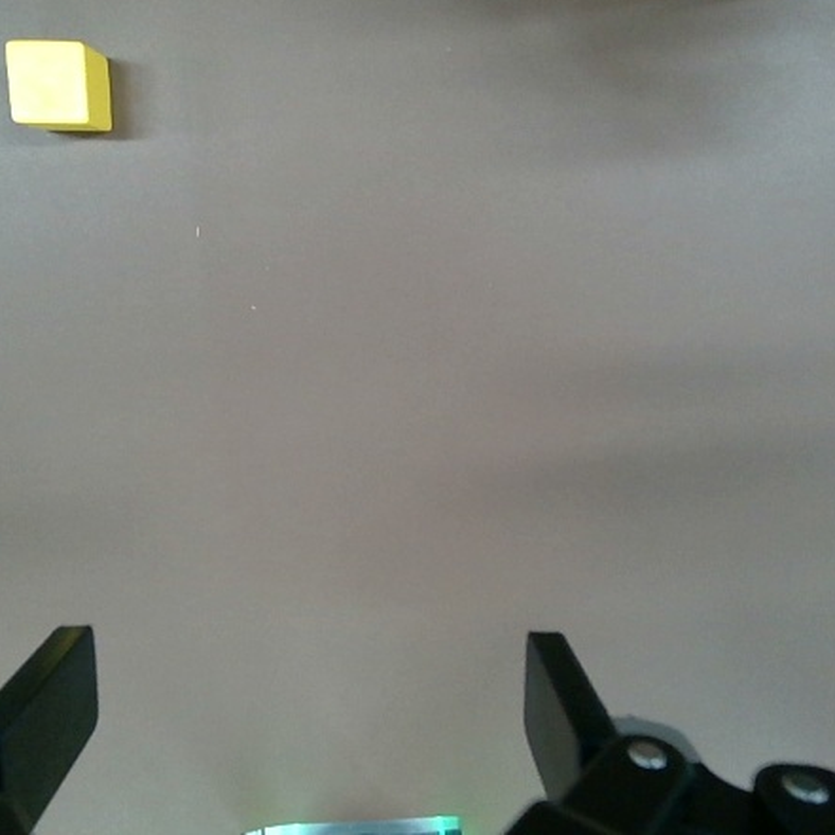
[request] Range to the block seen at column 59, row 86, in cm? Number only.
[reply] 46.0
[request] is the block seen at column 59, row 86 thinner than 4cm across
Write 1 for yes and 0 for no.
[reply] 0
